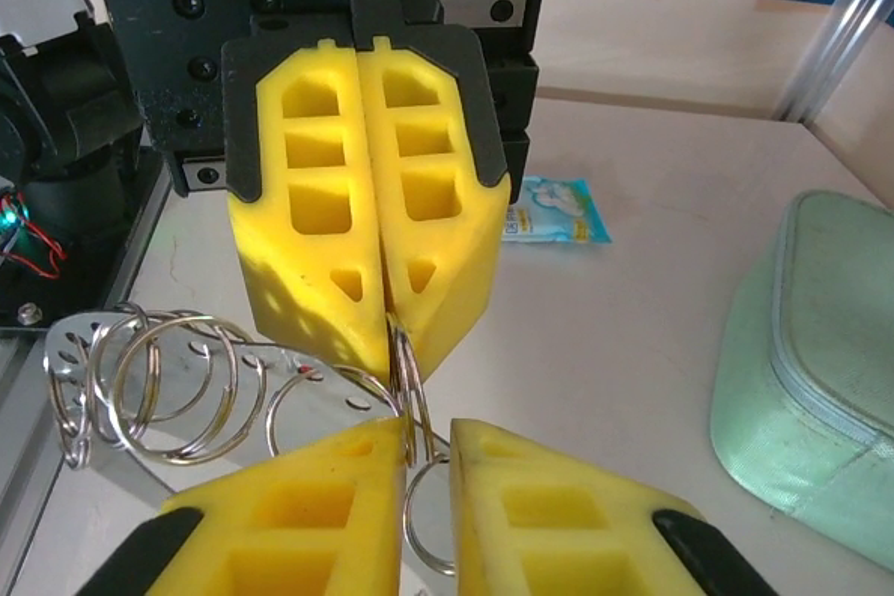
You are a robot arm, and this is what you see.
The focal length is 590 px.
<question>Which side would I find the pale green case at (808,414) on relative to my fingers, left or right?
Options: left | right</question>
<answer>right</answer>
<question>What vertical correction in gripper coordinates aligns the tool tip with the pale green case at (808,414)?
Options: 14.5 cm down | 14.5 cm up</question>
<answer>14.5 cm down</answer>
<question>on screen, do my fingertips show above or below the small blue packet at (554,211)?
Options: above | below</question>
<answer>below</answer>
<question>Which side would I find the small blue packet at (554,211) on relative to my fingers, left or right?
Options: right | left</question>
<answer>right</answer>
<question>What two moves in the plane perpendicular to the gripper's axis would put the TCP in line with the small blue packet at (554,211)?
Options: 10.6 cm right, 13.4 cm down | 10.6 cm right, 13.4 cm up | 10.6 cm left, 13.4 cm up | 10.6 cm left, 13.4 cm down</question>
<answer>10.6 cm right, 13.4 cm down</answer>
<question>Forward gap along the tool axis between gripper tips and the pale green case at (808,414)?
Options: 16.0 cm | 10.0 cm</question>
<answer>16.0 cm</answer>
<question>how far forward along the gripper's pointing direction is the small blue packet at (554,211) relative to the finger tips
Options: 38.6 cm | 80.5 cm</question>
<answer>38.6 cm</answer>
